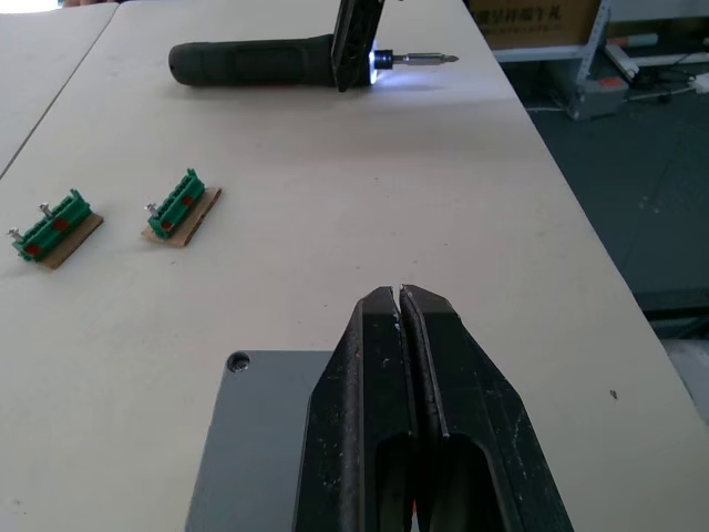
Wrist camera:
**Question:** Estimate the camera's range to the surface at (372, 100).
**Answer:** Roughly 34.2 centimetres from the viewpoint.

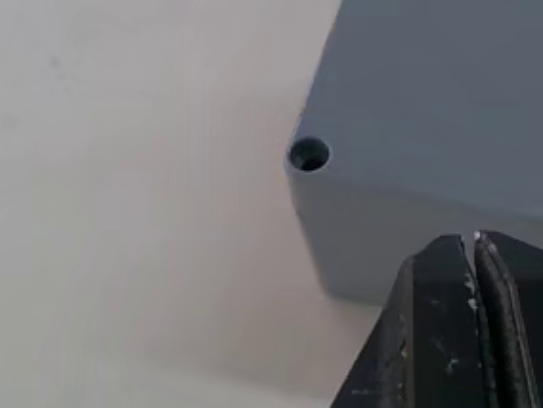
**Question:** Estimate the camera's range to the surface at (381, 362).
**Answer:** Roughly 7.0 centimetres from the viewpoint.

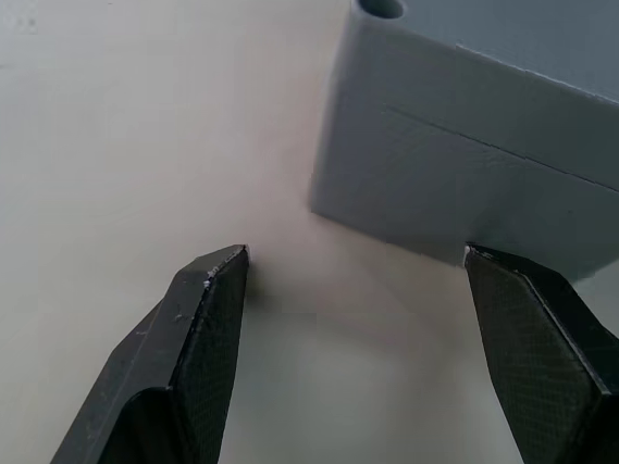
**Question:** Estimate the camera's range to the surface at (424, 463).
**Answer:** Roughly 8.1 centimetres from the viewpoint.

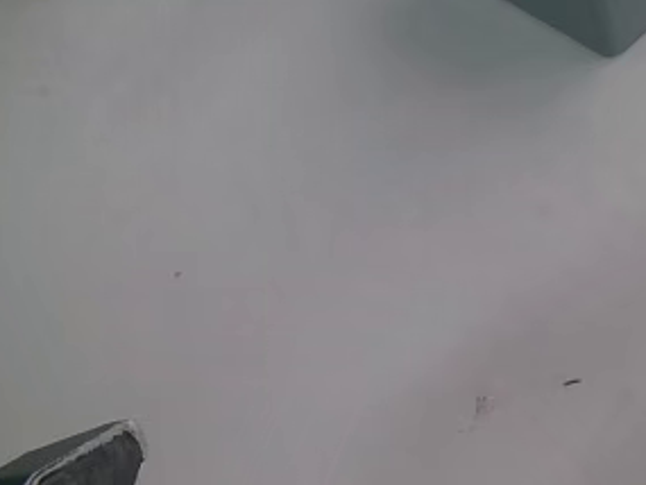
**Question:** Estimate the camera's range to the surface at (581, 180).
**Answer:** Roughly 20.4 centimetres from the viewpoint.

